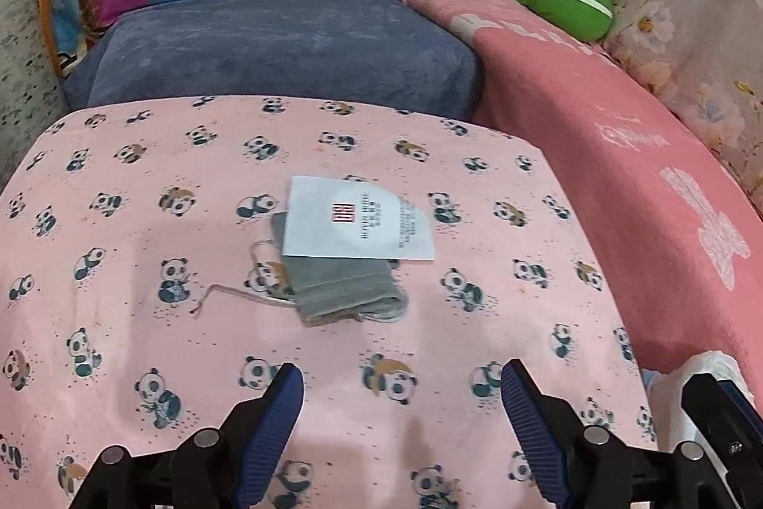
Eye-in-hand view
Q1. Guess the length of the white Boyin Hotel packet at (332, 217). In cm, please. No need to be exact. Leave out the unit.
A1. 11

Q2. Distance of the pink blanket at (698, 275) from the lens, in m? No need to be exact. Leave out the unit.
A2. 0.35

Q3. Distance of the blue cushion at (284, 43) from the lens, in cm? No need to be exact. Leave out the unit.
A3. 45

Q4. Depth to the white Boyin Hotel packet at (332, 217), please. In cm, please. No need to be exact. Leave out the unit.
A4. 26

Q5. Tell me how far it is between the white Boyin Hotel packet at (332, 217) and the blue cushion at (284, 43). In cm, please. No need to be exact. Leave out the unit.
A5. 40

